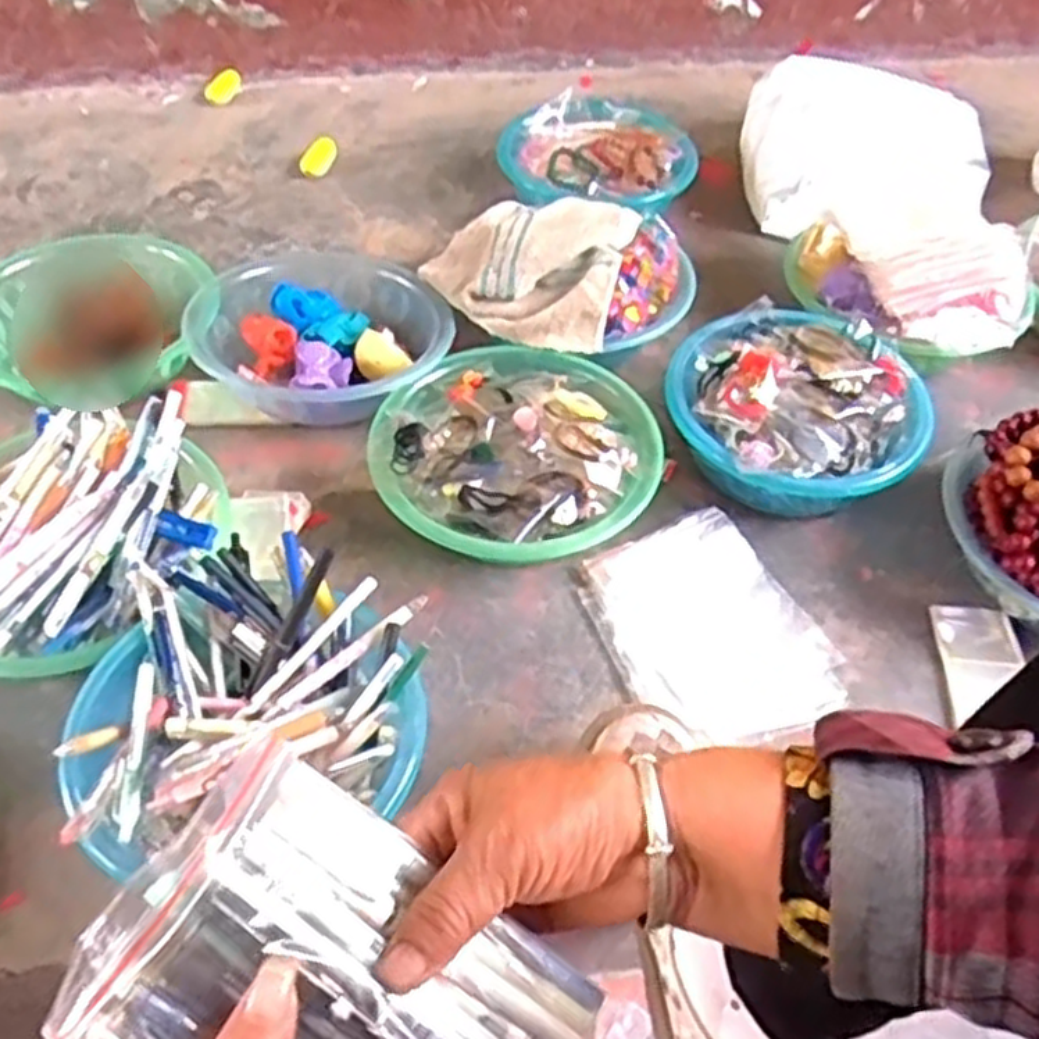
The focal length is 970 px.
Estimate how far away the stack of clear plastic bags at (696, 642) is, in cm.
76.6
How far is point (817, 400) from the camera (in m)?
0.810
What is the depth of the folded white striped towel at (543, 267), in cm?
94.8
